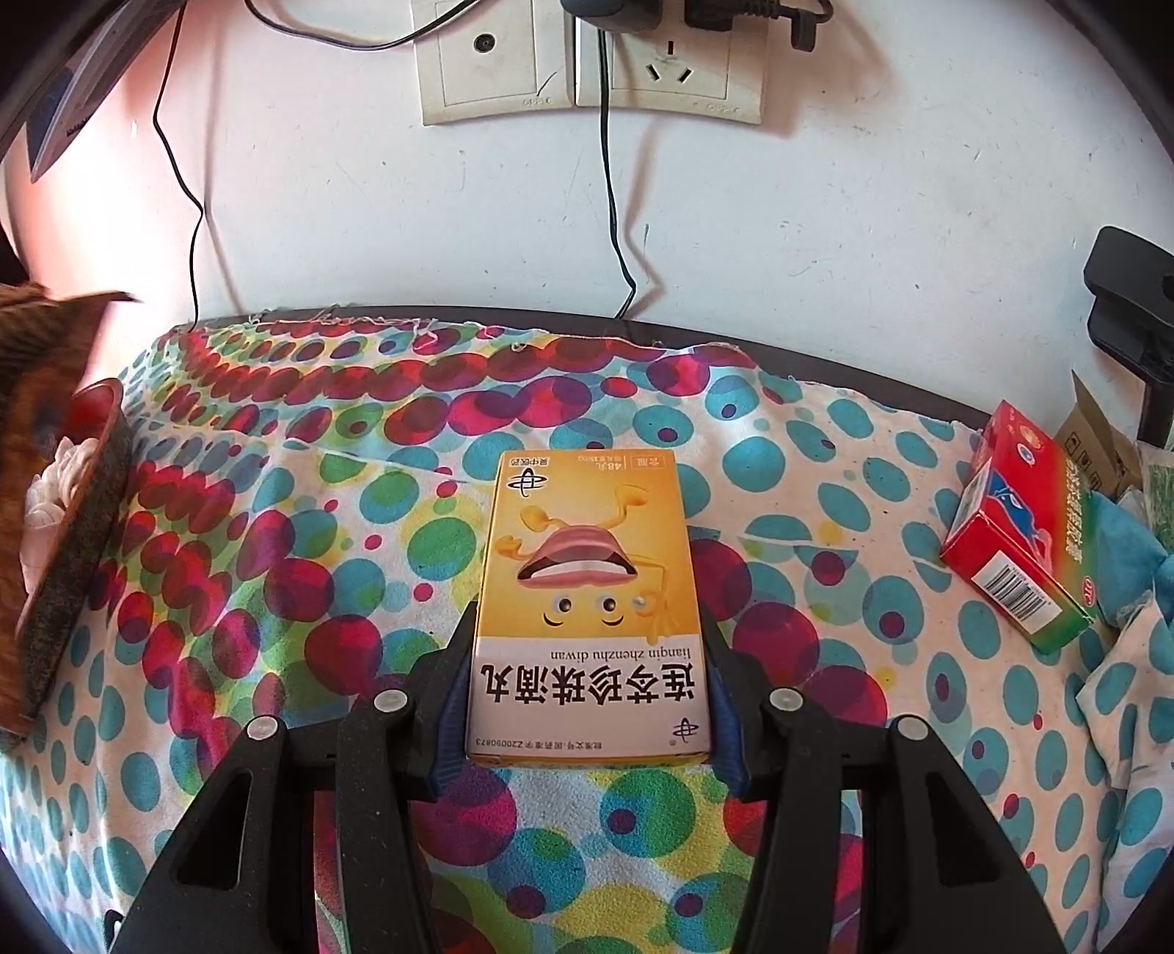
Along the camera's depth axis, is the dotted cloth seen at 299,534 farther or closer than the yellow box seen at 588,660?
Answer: farther
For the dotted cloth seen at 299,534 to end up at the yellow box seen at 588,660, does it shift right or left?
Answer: right
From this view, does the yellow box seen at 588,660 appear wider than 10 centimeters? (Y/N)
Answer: N
